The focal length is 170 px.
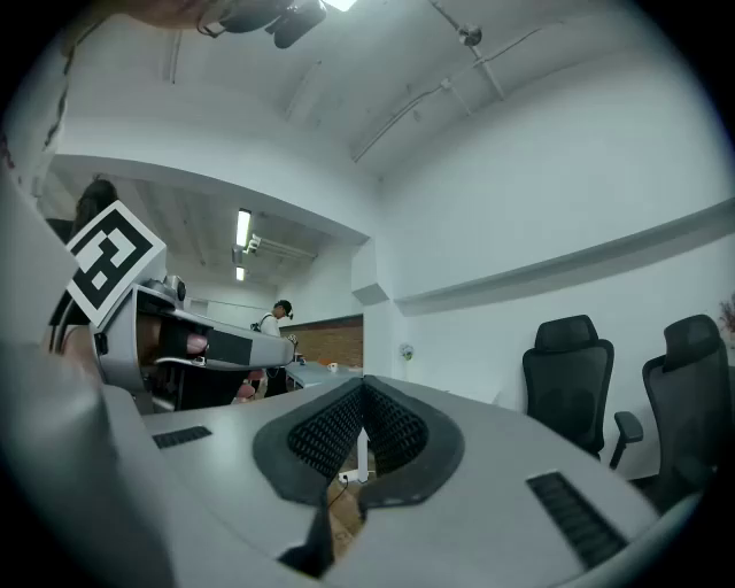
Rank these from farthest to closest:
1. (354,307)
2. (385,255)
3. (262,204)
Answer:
(354,307) > (385,255) > (262,204)

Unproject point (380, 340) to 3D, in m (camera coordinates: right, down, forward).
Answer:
(0.120, 0.451, 1.541)

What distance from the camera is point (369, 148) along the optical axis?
1.596 metres

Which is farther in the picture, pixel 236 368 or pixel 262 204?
pixel 262 204

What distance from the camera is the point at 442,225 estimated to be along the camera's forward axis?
1256 millimetres

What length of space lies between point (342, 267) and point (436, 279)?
1.539m

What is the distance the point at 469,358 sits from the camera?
108.3cm

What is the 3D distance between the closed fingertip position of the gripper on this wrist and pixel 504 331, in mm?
1240

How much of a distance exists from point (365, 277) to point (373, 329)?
0.502 metres

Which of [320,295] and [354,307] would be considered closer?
[354,307]

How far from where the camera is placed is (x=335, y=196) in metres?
1.507

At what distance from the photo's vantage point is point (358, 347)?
208.0cm

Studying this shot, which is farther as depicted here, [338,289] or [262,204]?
[338,289]

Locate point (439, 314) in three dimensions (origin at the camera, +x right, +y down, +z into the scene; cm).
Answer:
(58.0, 18.6, 133.5)

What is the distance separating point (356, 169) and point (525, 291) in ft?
6.625

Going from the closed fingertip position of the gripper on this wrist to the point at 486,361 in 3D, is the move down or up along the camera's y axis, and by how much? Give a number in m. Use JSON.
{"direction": "down", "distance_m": 0.419}

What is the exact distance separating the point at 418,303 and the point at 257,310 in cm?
550.9

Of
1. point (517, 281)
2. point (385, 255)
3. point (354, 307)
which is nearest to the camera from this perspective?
point (517, 281)

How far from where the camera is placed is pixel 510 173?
2.789 ft

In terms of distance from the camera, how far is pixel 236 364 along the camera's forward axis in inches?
3.43

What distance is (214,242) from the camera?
3.333 metres

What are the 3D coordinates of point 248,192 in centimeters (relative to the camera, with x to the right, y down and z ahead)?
(-89.4, -74.4, 105.3)

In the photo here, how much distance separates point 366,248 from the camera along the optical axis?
1.700 metres

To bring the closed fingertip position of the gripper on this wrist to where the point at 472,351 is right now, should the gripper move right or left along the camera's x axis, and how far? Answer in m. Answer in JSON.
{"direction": "right", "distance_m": 0.746}

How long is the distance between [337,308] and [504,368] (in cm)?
200.6

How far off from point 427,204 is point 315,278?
2414 millimetres

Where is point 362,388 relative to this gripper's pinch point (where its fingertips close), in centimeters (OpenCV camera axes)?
(0.4, 0.9, -0.6)
